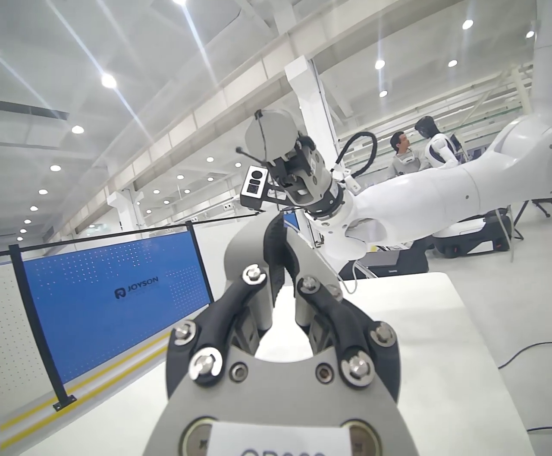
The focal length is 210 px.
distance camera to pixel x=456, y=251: 203 centimetres
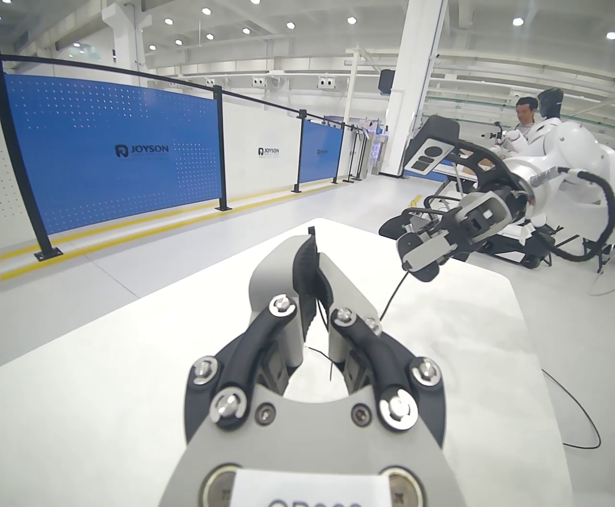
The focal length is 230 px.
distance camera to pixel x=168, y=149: 182 centimetres
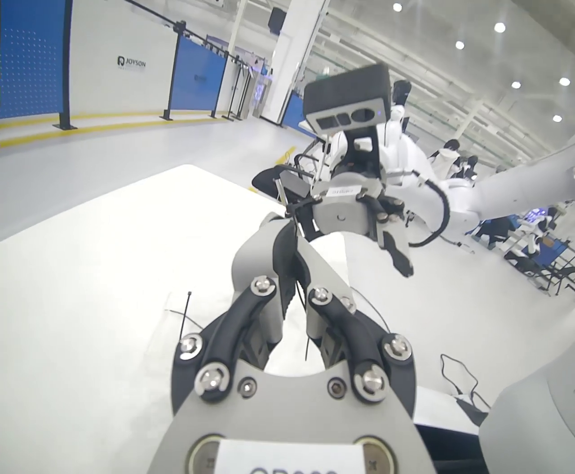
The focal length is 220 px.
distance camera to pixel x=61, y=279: 28 centimetres
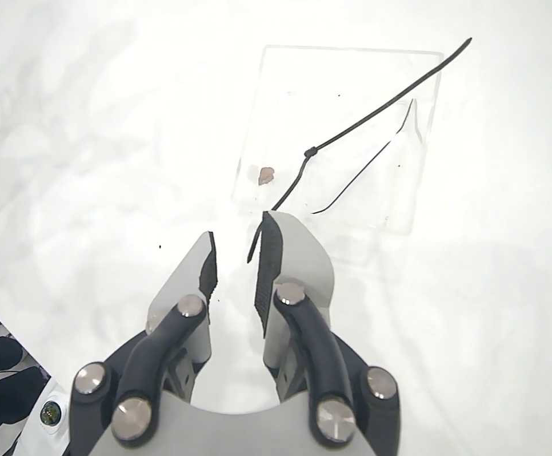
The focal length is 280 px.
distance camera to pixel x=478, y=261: 18 centimetres
